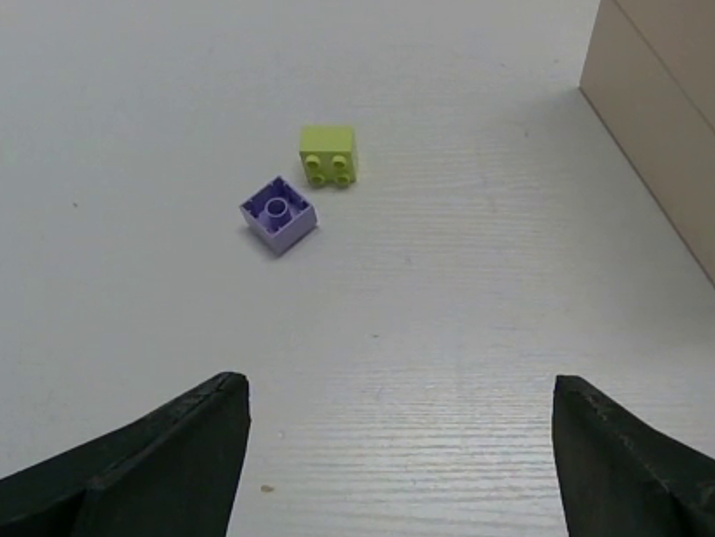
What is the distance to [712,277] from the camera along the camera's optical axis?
0.382 m

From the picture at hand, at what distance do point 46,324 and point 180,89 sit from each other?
0.604ft

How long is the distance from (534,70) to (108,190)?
0.967 ft

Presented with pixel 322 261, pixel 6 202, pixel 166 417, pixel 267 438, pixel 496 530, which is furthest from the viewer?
pixel 6 202

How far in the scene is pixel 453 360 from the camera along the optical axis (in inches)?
14.91

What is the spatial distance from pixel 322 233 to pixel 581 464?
1.058 feet

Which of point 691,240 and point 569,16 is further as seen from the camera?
point 569,16

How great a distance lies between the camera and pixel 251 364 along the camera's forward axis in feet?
1.282

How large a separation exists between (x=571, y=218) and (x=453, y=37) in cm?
16.6

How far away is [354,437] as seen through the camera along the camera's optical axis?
1.197ft

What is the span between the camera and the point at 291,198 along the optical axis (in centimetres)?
42.3

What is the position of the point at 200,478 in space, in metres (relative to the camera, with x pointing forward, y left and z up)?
(0.121, 0.027, -0.037)

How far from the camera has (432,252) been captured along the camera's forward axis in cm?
41.2

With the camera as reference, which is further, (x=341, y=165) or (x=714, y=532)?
(x=341, y=165)

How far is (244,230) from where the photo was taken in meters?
0.434

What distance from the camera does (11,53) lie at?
52.5 cm

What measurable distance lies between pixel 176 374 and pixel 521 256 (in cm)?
21.1

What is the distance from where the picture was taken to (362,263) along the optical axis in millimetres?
414

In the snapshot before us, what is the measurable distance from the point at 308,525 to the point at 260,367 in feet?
0.303

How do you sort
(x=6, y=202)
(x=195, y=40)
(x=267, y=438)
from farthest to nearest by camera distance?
(x=195, y=40)
(x=6, y=202)
(x=267, y=438)

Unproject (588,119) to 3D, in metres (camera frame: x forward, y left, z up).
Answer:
(0.446, -0.153, 0.099)

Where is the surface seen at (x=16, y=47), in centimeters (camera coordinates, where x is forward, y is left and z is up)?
(52.8, 24.6, 15.9)

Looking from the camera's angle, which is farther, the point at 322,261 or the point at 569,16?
the point at 569,16
